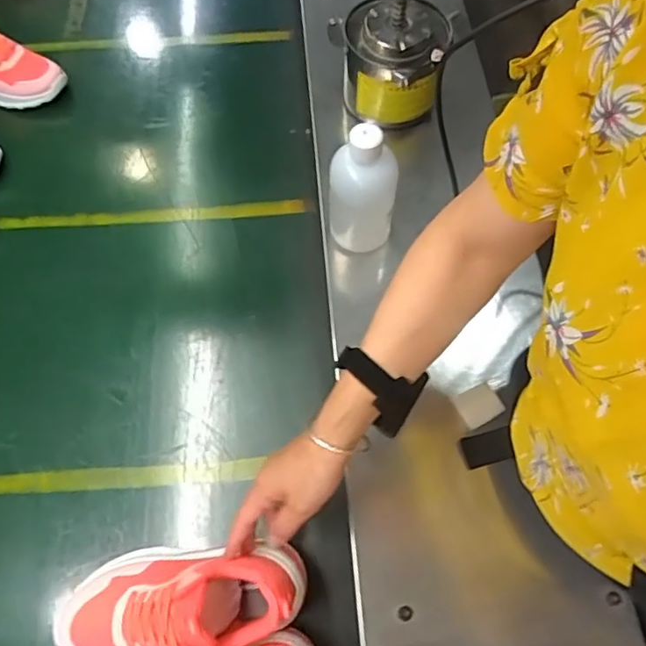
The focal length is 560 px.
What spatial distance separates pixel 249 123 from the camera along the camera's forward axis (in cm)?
81.9

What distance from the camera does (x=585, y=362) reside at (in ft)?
1.033

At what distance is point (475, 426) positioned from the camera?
2.033 ft

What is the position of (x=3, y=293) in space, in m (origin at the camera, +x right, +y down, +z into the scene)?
(-0.409, -0.038, 0.712)

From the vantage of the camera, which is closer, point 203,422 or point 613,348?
point 613,348

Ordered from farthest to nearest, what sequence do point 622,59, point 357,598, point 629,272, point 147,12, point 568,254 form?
point 147,12 → point 357,598 → point 568,254 → point 629,272 → point 622,59

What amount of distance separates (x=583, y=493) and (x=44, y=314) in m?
0.626

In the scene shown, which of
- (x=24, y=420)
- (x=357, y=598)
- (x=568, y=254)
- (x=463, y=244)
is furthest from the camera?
(x=24, y=420)

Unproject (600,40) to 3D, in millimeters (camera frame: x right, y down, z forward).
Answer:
(135, -137, 266)

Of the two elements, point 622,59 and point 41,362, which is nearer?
point 622,59

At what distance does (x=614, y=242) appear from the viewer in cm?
28.1

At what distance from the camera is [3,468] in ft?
2.090

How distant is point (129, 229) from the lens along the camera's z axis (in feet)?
2.526

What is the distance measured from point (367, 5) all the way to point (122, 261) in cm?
48.5

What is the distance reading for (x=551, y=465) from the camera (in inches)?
18.29

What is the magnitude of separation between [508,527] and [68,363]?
1.800 feet

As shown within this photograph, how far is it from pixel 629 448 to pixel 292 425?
0.432 meters

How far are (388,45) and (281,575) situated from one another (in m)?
0.643

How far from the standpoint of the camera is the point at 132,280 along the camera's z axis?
740 millimetres

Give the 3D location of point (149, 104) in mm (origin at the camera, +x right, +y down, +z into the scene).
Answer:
(-287, -363, 908)

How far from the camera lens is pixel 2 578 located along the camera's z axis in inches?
23.60

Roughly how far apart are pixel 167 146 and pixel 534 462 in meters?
0.713
